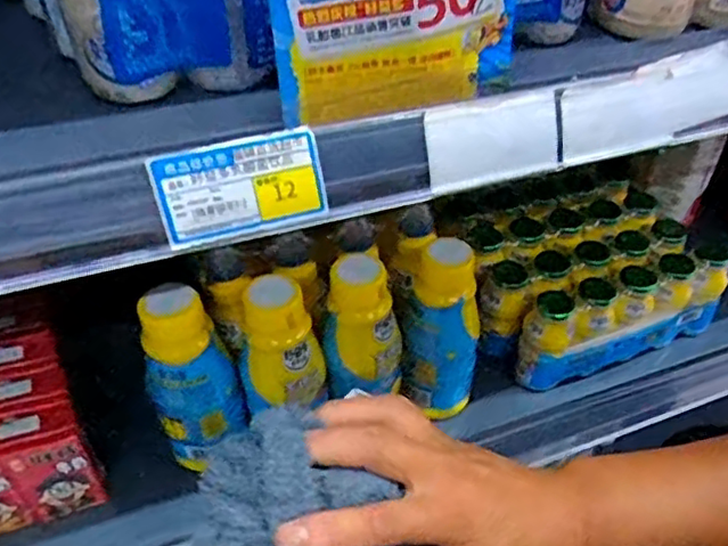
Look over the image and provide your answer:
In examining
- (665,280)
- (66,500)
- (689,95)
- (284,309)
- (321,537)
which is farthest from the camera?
(665,280)

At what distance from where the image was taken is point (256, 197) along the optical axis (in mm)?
330

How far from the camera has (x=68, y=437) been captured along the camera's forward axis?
1.653 ft

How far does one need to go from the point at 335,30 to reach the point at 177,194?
0.098 m

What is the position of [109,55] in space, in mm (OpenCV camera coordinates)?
(-107, -92, 324)

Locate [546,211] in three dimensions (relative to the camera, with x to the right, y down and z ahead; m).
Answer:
(0.178, -0.058, 0.667)

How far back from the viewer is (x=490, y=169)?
36.2 centimetres

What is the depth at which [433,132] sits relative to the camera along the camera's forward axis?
346 mm

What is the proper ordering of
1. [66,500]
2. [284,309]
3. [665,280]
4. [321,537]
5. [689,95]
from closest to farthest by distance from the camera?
[321,537] < [689,95] < [284,309] < [66,500] < [665,280]

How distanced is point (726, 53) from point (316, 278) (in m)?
0.332

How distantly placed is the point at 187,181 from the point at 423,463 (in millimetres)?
173

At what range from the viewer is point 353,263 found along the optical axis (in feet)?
1.626

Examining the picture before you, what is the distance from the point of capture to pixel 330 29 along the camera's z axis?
0.306m

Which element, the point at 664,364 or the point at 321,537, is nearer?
the point at 321,537

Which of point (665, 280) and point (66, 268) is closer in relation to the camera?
point (66, 268)

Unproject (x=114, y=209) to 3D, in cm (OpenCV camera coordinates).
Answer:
(-10.7, -2.6, 32.1)

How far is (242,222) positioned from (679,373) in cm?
49.2

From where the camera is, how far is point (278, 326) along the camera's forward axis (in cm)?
48.8

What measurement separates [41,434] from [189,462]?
11.0 cm

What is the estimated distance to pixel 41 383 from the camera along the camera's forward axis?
53.0cm

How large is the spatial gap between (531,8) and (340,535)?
0.283 metres

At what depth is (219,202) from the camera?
326mm

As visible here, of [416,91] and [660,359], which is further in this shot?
[660,359]
